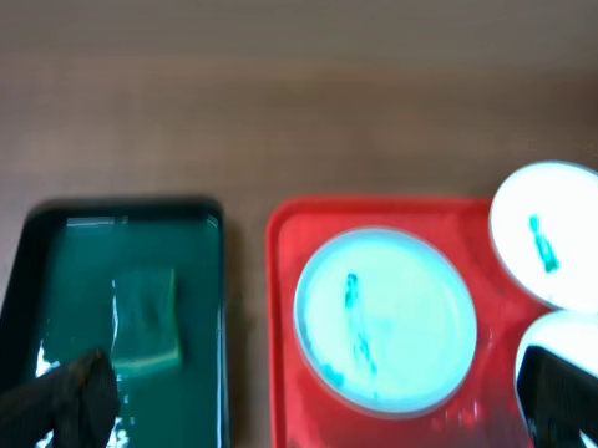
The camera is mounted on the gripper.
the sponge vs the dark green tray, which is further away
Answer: dark green tray
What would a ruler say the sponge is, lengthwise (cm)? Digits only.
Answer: 10.4
